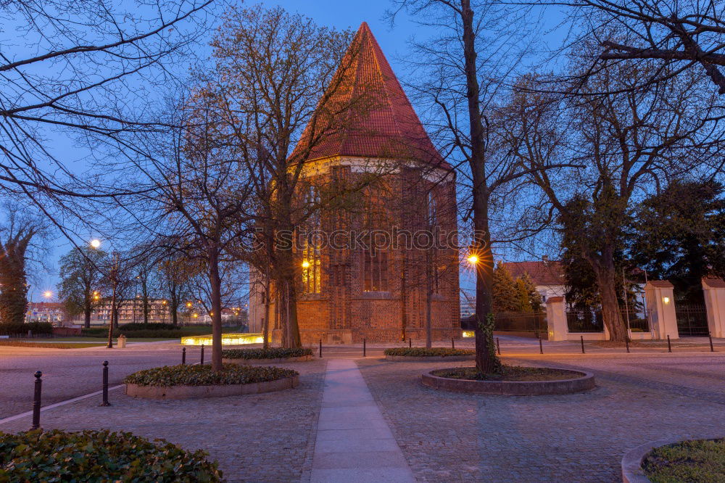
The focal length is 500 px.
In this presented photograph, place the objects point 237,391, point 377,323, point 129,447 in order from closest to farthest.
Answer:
1. point 129,447
2. point 237,391
3. point 377,323

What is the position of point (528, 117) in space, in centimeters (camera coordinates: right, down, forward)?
(215, -161, 653)

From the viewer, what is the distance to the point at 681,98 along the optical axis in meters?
5.89

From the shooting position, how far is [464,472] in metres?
5.38

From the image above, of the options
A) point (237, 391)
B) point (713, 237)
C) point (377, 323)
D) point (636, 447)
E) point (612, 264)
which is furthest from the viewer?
point (377, 323)

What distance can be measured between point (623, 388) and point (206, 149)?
34.7ft

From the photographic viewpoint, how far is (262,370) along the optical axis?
500 inches

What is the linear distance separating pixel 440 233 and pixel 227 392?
12.8 meters

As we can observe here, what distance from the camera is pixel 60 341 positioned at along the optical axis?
42.1 meters

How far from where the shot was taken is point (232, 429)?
777cm

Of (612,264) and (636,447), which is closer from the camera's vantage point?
(636,447)

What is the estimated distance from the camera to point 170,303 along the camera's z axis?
6303cm

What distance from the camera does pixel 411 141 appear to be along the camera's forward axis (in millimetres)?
14453

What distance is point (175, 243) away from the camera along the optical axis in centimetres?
1138

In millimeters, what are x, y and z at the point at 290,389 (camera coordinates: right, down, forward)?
(-1779, 3639, 12453)

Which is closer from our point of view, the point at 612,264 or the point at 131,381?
the point at 131,381

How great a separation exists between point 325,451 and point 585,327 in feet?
119

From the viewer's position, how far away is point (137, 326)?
54.3m

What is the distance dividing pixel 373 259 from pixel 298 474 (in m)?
27.8

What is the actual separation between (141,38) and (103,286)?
16.6 ft

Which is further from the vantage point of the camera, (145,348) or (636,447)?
(145,348)

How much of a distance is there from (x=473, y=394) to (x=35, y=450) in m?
8.75

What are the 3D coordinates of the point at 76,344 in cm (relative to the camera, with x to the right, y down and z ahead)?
(-2071, 743, 3656)
